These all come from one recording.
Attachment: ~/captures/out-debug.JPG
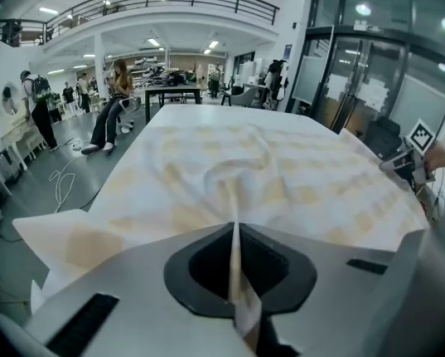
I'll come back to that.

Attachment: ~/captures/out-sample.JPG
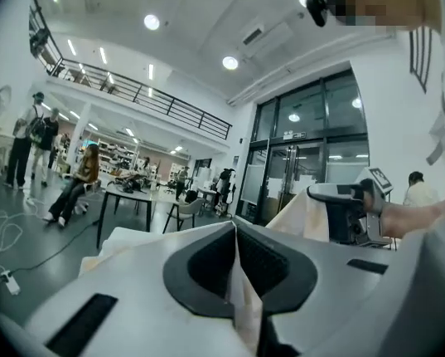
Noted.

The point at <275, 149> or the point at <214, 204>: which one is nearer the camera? the point at <275, 149>
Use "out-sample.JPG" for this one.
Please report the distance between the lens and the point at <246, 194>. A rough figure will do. about 407 centimetres
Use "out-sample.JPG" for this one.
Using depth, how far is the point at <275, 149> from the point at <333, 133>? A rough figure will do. about 161 centimetres
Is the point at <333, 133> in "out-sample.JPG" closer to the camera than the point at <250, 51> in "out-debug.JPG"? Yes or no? yes
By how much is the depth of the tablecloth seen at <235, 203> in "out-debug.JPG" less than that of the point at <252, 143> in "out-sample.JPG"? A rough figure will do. 403 centimetres
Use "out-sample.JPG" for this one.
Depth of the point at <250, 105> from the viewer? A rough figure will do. about 429 centimetres
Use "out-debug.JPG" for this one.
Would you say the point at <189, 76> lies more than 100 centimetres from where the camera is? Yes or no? yes
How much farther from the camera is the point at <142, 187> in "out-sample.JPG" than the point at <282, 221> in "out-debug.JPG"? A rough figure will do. 167 centimetres
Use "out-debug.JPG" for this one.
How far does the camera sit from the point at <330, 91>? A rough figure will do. about 171 centimetres
